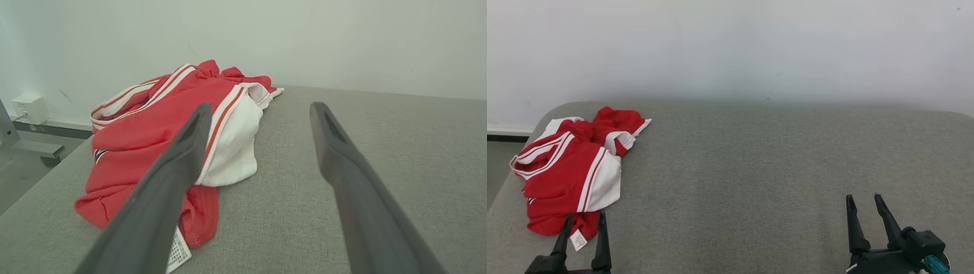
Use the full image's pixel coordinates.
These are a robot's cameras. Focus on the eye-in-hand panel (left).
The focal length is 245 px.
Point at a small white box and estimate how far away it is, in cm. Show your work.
Location: (30, 109)
Edges: (16, 112), (46, 106)
Size in the image = sqrt((46 - 16)^2 + (112 - 106)^2) = 31 px
True size ≈ 9.7 cm
Distance = focal length * true size / size in the image = 245 * 9.7 / 31 = 76.7 cm
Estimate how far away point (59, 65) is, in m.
0.745
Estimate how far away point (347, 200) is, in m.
0.067
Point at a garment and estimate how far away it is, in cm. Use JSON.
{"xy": [152, 139], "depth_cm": 23.2}
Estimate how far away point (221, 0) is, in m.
0.609
